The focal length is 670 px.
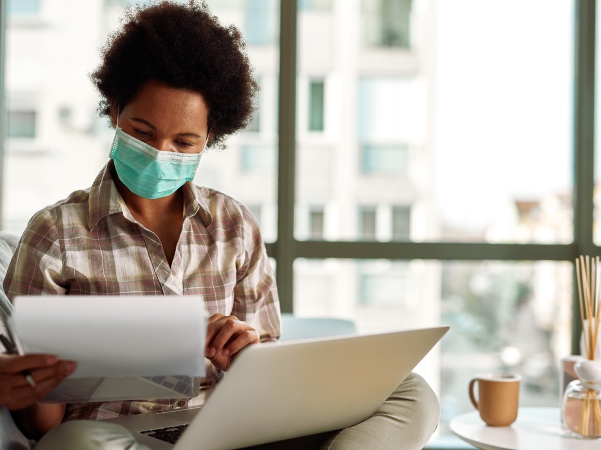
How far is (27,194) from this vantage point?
2.53 metres

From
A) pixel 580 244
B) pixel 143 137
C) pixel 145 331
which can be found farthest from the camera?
pixel 580 244

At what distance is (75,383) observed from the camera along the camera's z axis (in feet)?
3.23

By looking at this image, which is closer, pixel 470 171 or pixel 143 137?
pixel 143 137

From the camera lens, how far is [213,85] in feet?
4.66

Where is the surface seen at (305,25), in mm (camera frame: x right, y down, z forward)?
(19, -747, 2509)

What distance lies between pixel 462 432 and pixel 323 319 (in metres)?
0.53

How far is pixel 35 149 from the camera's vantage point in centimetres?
253

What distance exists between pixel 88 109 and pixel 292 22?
83cm

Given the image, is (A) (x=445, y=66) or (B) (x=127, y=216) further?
(A) (x=445, y=66)

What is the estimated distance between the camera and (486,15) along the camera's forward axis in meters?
2.54

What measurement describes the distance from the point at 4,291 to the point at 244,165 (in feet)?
4.37

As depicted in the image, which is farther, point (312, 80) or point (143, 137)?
point (312, 80)

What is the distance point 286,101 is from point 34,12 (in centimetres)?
103

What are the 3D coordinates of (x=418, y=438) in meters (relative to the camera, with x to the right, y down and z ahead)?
(0.22, 0.39, 1.24)

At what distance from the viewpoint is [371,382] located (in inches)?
44.2

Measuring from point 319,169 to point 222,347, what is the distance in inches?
56.3

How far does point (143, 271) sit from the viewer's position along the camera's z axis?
1331mm

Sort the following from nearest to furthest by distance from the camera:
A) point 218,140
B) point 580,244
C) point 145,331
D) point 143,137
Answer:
point 145,331 < point 143,137 < point 218,140 < point 580,244

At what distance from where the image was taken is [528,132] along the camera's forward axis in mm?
2533

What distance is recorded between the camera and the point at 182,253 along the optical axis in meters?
1.40

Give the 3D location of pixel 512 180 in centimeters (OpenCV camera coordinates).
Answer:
(80, -17, 254)

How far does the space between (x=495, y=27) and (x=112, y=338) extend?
2132 mm
